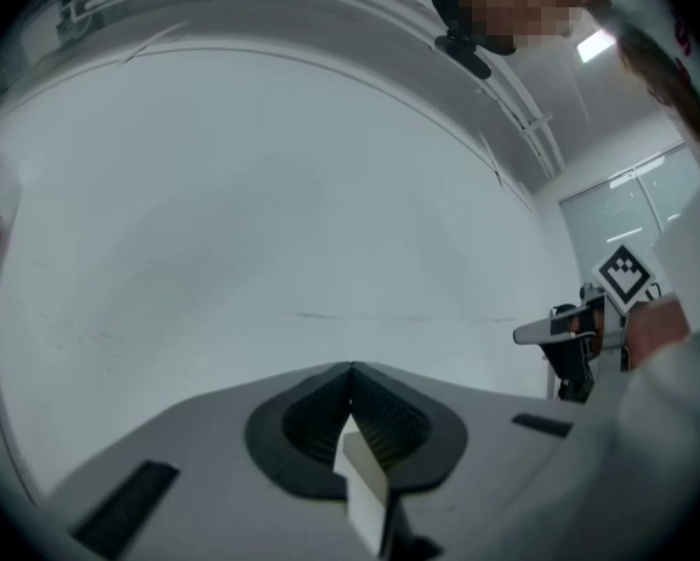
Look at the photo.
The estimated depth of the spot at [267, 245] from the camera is 33.0 cm.
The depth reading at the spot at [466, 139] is 95.9 cm.
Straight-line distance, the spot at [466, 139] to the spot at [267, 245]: 148.3 cm.
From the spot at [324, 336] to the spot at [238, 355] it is 15.9 cm.
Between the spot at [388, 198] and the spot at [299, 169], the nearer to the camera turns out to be the spot at [299, 169].
